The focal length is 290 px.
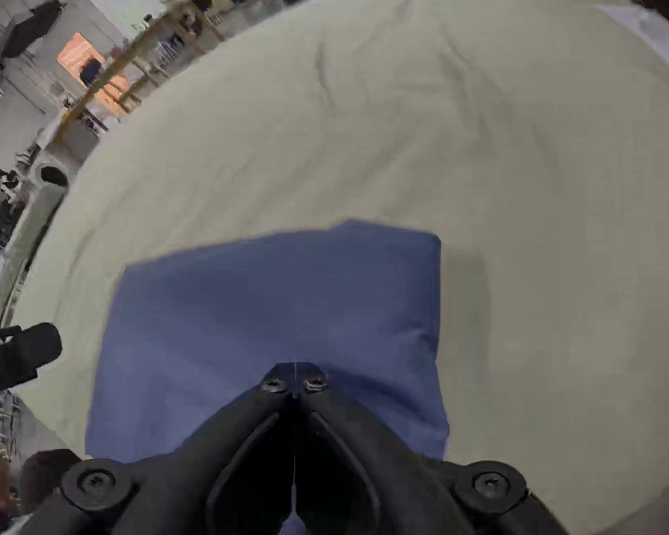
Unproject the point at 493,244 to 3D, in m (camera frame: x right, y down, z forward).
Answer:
(0.091, -0.011, 0.148)

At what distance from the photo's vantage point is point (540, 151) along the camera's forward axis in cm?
15.6

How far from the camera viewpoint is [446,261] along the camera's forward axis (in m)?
0.156

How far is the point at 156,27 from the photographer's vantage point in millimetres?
1032

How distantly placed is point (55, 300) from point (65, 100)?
4157 mm

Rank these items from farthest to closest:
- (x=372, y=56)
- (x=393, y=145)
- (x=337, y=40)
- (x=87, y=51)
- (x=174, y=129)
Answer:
(x=87, y=51) > (x=174, y=129) > (x=337, y=40) > (x=372, y=56) > (x=393, y=145)

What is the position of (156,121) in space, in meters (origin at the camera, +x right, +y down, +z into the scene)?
(-0.440, -0.367, 0.561)

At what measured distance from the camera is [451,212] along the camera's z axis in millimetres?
166

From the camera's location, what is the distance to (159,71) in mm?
2239

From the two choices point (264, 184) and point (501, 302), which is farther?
point (264, 184)

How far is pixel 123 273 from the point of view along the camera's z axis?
0.273 m

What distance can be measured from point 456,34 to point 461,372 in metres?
0.353

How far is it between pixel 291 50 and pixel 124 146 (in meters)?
0.571

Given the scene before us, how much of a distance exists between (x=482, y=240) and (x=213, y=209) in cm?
23.3

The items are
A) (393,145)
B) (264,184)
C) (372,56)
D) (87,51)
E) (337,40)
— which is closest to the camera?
(393,145)

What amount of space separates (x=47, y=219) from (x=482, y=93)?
2.339 metres

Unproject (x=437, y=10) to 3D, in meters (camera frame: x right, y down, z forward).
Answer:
(0.167, -0.366, 0.290)

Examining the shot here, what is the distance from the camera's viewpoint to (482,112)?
0.187 metres

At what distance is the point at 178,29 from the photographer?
112.9 cm

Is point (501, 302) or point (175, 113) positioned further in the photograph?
point (175, 113)

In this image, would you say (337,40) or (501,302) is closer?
(501,302)

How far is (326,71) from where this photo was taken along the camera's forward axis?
1.001 feet

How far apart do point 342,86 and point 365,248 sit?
0.705 ft
